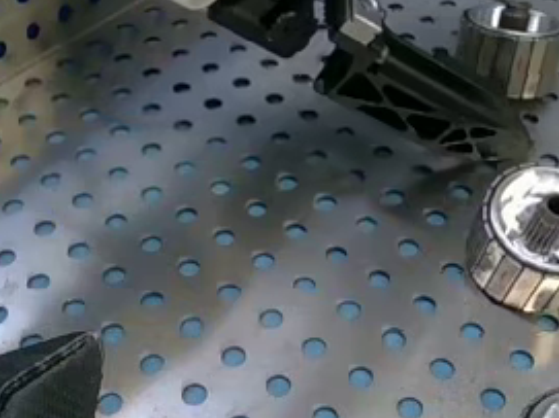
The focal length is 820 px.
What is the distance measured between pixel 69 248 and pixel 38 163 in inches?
1.59

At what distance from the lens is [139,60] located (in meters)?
0.306

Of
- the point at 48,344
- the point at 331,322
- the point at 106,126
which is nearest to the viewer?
the point at 48,344

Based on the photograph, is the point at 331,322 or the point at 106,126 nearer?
the point at 331,322

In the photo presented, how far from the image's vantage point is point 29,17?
292 mm

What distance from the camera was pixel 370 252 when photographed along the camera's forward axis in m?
0.240

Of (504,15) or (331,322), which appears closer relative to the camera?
(331,322)

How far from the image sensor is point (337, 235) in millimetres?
245

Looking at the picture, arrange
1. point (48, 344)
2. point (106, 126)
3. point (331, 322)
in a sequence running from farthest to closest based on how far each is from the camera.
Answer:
point (106, 126)
point (331, 322)
point (48, 344)

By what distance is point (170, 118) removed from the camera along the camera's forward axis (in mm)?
284

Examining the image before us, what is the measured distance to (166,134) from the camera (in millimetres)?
278

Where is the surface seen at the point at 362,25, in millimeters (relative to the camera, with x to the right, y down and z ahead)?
(21, -47, 211)

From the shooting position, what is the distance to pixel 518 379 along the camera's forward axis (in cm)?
20.8

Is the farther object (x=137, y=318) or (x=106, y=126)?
(x=106, y=126)

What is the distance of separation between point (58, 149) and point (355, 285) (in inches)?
4.41

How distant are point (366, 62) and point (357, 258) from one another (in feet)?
0.185

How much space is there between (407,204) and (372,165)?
2.1 cm

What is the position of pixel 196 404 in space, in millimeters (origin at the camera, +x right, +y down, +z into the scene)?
(-21, 50, 203)

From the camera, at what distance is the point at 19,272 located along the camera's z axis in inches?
9.23

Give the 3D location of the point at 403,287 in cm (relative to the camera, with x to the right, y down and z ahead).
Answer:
(3.5, 2.3, 23.0)

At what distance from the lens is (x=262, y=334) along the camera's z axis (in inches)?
8.61

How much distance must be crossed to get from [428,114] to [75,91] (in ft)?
0.421

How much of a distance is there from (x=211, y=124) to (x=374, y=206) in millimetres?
67
